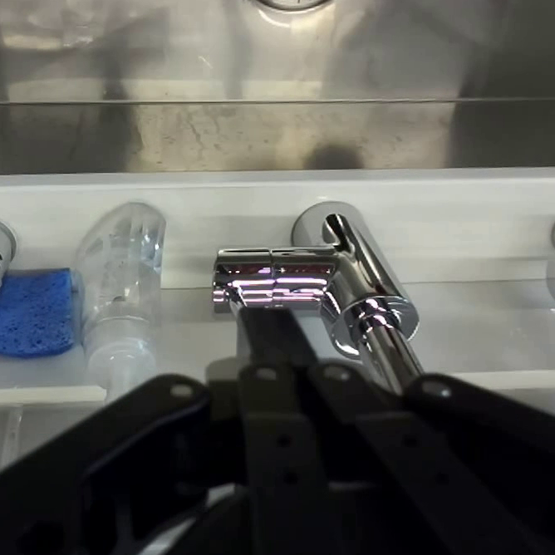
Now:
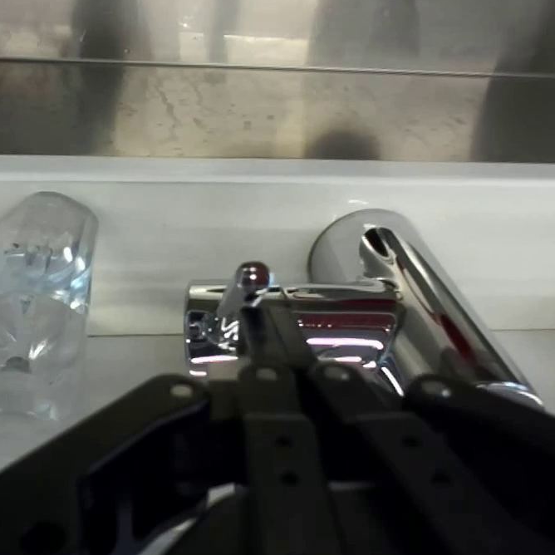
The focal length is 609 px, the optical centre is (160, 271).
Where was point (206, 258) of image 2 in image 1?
[224, 235]
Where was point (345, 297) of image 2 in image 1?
[310, 256]
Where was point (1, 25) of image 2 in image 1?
[76, 80]
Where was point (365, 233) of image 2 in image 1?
[326, 217]
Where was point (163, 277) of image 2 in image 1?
[197, 249]
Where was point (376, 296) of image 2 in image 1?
[329, 255]
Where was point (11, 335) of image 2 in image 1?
[112, 277]
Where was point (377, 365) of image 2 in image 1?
[326, 292]
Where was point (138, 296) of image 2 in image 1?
[181, 262]
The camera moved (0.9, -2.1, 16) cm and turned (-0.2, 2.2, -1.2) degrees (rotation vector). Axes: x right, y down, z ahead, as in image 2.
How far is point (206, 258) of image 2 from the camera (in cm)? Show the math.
In image 1: (224, 235)
Lens distortion: small
Without the rotation = (224, 235) rotated by (0.2, -2.2, 1.2) degrees = (201, 234)
Disparity in y = 234 - 258 = -24 px
Pixels from centre = 234 - 271 = -37 px
Depth = (focal length * move down - pixels from centre * move ahead) / disparity = (609 * (-2.1) - (-37) * 16) / (-24) = (-1278.9 - (-592)) / (-24) = -686.9 / (-24) = 28.6 cm
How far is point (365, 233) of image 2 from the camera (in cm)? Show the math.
In image 1: (326, 217)
Lens distortion: small
Without the rotation = (326, 217) rotated by (0.2, -2.2, 1.2) degrees = (302, 219)
Disparity in x = 302 - 365 = -63 px
Pixels from centre = 302 - 160 = 142 px
Depth = (focal length * move right - pixels from centre * move ahead) / disparity = (609 * 0.9 - 142 * 16) / (-63) = (548.1 - 2272) / (-63) = -1723.9 / (-63) = 27.4 cm
